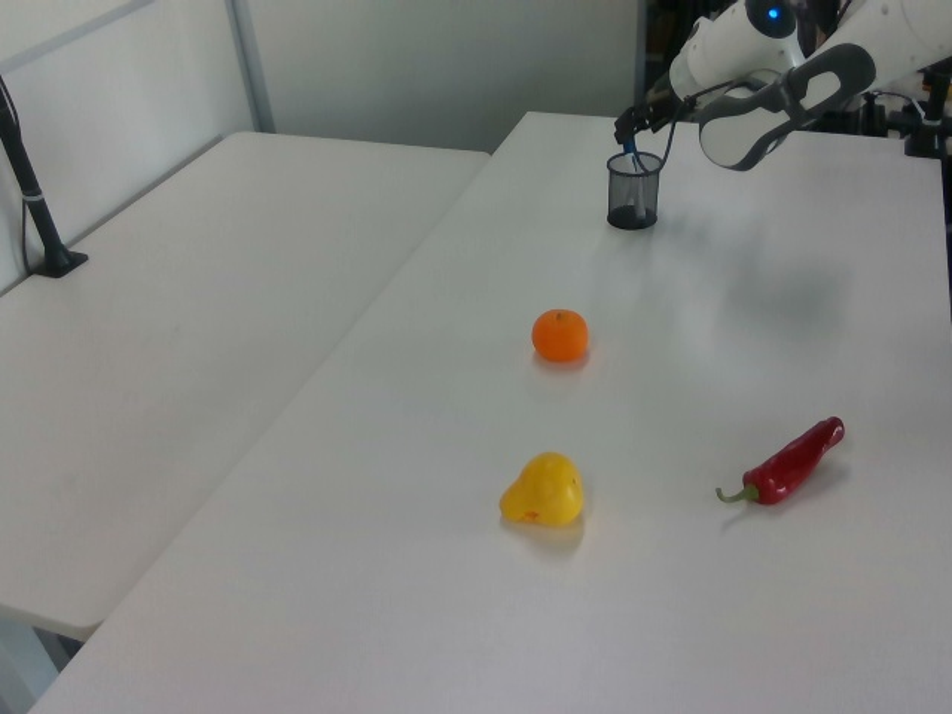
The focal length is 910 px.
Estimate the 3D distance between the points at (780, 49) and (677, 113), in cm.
20.5
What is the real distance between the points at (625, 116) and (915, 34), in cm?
47.1
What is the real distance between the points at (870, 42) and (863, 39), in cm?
0.9
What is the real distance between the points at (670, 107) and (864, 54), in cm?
35.8
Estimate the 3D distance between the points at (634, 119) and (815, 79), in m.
0.349
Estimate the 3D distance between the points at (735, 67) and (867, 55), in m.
0.216
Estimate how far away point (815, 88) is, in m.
1.044
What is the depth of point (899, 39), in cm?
97.6
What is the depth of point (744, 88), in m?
1.165
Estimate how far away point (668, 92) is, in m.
1.309
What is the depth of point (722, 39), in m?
1.172
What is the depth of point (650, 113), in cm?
135.5
